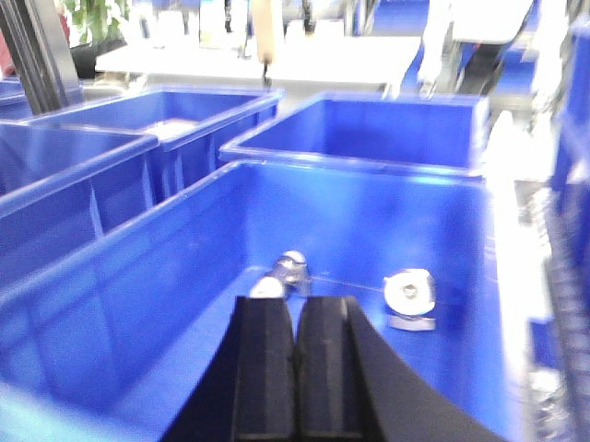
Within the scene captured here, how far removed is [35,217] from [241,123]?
1.501ft

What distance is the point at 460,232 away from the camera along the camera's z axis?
1.685 feet

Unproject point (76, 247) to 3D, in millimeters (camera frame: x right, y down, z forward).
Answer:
(-259, 47, 539)

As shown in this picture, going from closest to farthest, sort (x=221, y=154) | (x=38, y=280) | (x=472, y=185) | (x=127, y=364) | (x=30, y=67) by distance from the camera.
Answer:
1. (x=38, y=280)
2. (x=127, y=364)
3. (x=472, y=185)
4. (x=221, y=154)
5. (x=30, y=67)

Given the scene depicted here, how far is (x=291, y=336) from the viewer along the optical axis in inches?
3.88

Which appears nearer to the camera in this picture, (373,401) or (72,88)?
(373,401)

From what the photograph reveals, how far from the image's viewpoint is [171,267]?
455mm

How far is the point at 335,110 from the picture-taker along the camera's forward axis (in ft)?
3.410

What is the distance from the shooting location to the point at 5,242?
456mm

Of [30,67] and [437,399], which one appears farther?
[30,67]

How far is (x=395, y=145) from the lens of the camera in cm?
101.8

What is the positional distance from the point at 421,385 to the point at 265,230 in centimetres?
50.8

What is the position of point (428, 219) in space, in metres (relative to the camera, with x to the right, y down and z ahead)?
(0.160, 0.015, 0.545)

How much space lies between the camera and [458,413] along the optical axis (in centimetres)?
7.3

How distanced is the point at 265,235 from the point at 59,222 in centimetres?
23.9

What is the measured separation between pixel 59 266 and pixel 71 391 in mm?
101

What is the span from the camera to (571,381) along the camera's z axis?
1.583ft

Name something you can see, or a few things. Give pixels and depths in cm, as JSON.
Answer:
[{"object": "valve", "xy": [411, 296], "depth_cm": 45.4}, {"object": "blue bin", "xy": [139, 304], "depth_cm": 41.7}]
